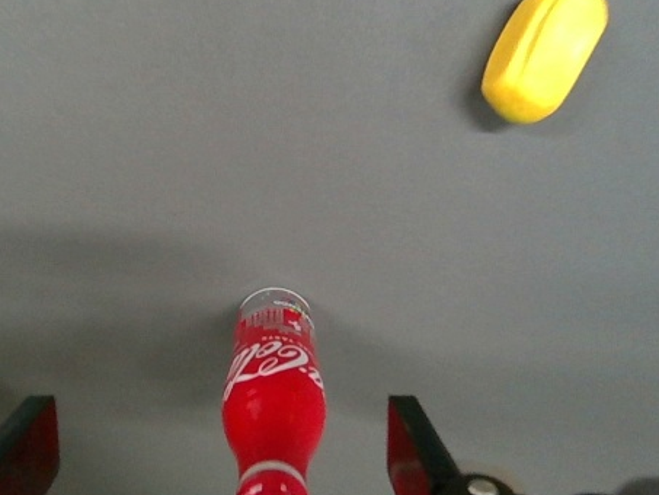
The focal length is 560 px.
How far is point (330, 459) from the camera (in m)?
0.408
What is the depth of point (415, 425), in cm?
12.1
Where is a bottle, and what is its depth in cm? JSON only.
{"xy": [275, 392], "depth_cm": 26.9}
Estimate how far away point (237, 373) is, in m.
0.288
